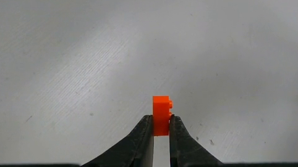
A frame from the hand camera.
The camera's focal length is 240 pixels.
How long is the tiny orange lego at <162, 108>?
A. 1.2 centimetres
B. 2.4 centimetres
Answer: B.
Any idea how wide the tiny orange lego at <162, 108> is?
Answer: 1.1 centimetres.
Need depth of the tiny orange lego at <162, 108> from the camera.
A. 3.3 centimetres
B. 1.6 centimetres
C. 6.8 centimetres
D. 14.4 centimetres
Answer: D.
